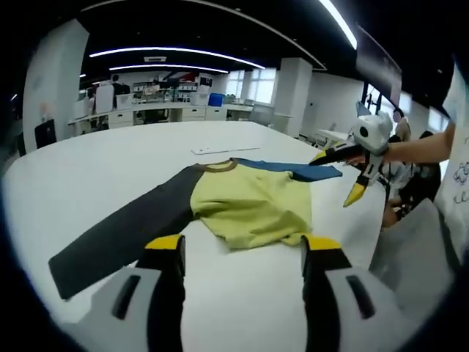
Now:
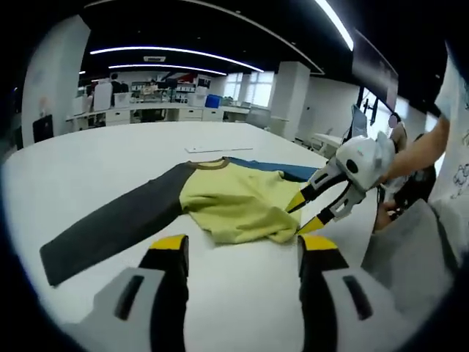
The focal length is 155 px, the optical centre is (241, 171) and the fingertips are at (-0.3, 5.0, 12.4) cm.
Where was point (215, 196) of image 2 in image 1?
[226, 200]
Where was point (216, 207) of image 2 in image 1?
[227, 211]
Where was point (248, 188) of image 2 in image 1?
[258, 190]
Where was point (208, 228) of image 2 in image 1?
[222, 234]
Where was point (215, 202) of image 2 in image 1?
[227, 206]
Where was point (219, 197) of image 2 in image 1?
[230, 202]
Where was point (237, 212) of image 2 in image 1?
[248, 216]
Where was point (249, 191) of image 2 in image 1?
[259, 193]
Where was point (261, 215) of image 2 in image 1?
[274, 219]
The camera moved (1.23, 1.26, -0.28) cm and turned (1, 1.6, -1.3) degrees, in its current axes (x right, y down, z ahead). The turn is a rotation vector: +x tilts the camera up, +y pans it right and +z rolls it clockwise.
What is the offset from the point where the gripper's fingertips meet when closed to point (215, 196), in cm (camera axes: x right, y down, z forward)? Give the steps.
Same point in image 1: (226, 200)
Lens distortion: small
Without the rotation = (226, 200) rotated by (-1, -1.6, 1.3) degrees = (221, 203)
Shift in y = 203 − 196 = 7 px, too small to triangulate
Depth ≈ 27.7 cm
Right of the camera ≈ -4.8 cm
Down from the camera ≈ 4.4 cm
Offset = (right, down, depth) − fingertips = (-4.8, 4.4, 27.7) − (-0.3, 5.0, 12.4) = (-4.5, -0.6, 15.3) cm
Would the fingertips close on that exact spot? no
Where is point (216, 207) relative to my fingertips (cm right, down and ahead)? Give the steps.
Same point in image 1: (227, 211)
Lens distortion: small
Without the rotation = (227, 211) rotated by (-1, -1.6, 1.3) degrees = (222, 214)
Shift in y = 214 − 207 = 7 px, too small to triangulate
Depth ≈ 27.5 cm
Right of the camera = (x − centre x) × depth / focal length = (216 − 241) × 27.5 / 155 = -4.4 cm
Down from the camera = (y − centre y) × depth / focal length = (207 − 171) × 27.5 / 155 = 6.4 cm
Offset = (right, down, depth) − fingertips = (-4.4, 6.4, 27.5) − (-0.3, 5.0, 12.4) = (-4.1, 1.4, 15.1) cm
Would the fingertips close on that exact spot? no
